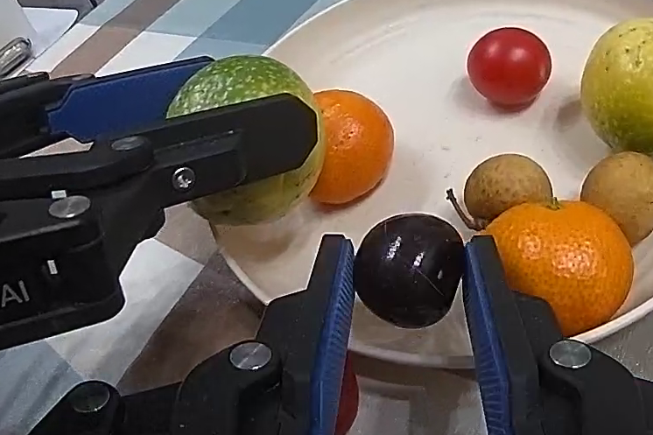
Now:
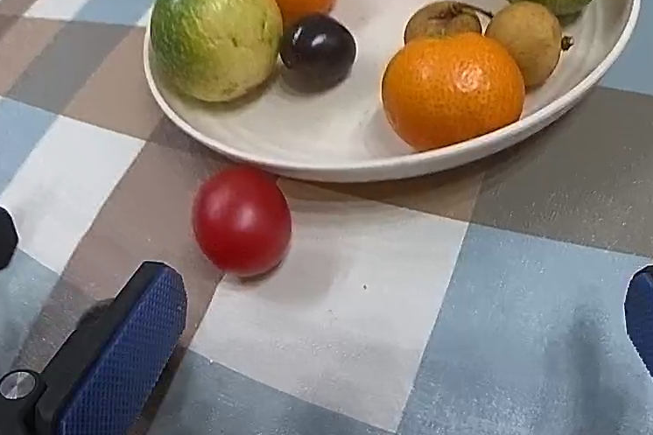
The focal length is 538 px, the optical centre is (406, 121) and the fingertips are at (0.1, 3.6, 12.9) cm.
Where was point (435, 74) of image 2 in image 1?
[547, 256]
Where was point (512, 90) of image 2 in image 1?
[625, 274]
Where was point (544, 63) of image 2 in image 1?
[646, 221]
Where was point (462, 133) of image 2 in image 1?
[572, 324]
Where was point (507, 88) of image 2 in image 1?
[621, 274]
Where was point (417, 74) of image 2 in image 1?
[526, 254]
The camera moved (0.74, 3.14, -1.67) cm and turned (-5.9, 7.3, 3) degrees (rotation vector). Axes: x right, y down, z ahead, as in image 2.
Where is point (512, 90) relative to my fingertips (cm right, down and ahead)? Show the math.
Same point in image 1: (625, 274)
Lens distortion: too large to triangulate
Depth ≈ 14.4 cm
Right of the camera = (x - centre x) * depth / focal length = (512 - 406) * 14.4 / 538 = 2.8 cm
Down from the camera = (y - centre y) * depth / focal length = (90 - 121) * 14.4 / 538 = -0.8 cm
Offset = (right, down, depth) - fingertips = (2.8, -0.8, 14.4) - (0.1, 3.6, 12.9) = (2.7, -4.4, 1.5) cm
Is that point where the fingertips would close? no
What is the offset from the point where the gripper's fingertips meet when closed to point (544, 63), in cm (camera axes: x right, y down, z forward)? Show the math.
Same point in image 1: (646, 221)
Lens distortion: too large to triangulate
Depth ≈ 16.6 cm
Right of the camera = (x - centre x) * depth / focal length = (544 - 406) * 16.6 / 538 = 4.3 cm
Down from the camera = (y - centre y) * depth / focal length = (63 - 121) * 16.6 / 538 = -1.8 cm
Offset = (right, down, depth) - fingertips = (4.3, -1.8, 16.6) - (0.1, 3.6, 12.9) = (4.2, -5.4, 3.7) cm
Is that point where the fingertips would close? no
